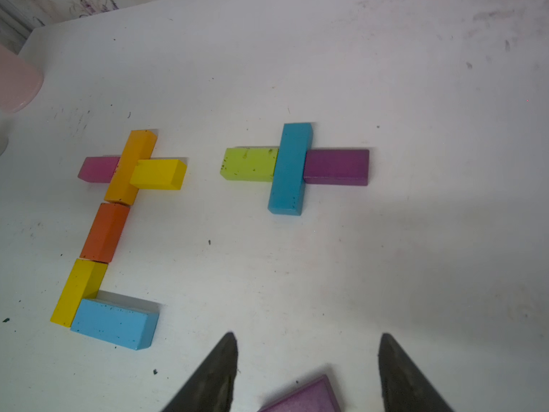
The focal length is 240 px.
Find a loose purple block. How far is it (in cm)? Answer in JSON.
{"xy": [299, 403], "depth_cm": 17.0}
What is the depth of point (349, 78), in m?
0.273
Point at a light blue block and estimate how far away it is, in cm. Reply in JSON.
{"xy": [115, 323], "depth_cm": 22.6}
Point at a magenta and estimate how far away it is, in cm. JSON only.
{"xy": [97, 169], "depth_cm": 30.5}
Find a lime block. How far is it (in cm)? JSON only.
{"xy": [249, 163], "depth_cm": 24.8}
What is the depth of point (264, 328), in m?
0.206
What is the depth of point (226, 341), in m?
0.088
